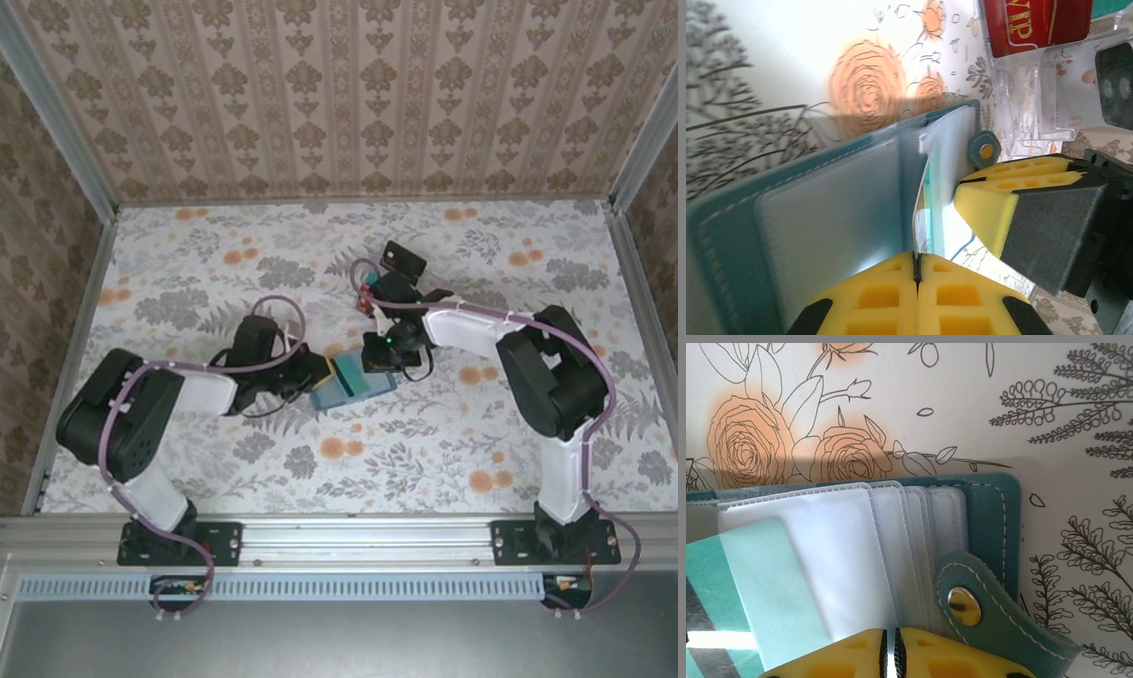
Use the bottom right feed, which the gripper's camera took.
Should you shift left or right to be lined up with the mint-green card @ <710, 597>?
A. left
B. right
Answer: A.
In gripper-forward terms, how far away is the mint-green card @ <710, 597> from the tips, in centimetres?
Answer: 1.3 centimetres.
